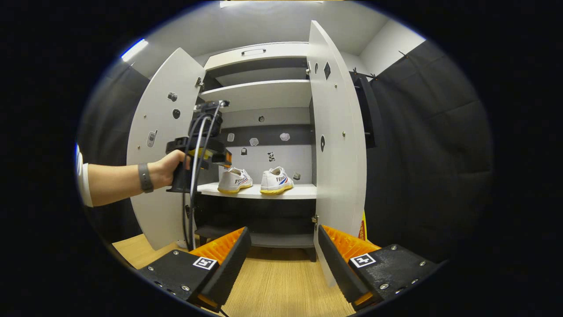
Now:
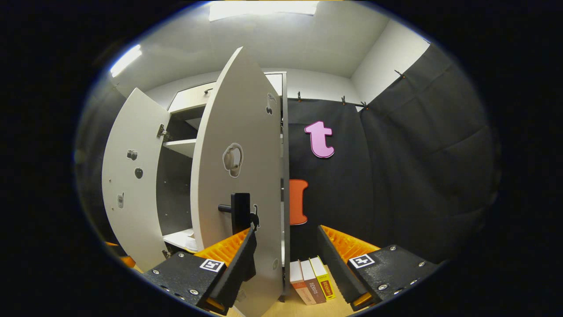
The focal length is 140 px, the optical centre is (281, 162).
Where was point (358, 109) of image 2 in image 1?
[368, 79]
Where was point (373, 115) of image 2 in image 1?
[382, 84]
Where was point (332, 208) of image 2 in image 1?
hidden
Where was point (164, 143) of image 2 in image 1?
[200, 93]
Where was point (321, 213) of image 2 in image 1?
hidden
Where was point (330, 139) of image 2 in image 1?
hidden
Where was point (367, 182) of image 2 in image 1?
[380, 138]
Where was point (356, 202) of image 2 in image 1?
[372, 156]
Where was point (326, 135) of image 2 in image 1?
hidden
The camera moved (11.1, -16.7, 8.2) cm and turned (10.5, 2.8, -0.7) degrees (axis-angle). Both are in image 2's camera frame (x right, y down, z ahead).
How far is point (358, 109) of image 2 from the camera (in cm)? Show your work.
Match in image 1: (368, 79)
Lens distortion: too large to triangulate
Estimated depth ≈ 96.4 cm
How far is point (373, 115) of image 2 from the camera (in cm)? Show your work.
Match in image 1: (382, 84)
Lens distortion: too large to triangulate
Estimated depth ≈ 81.1 cm
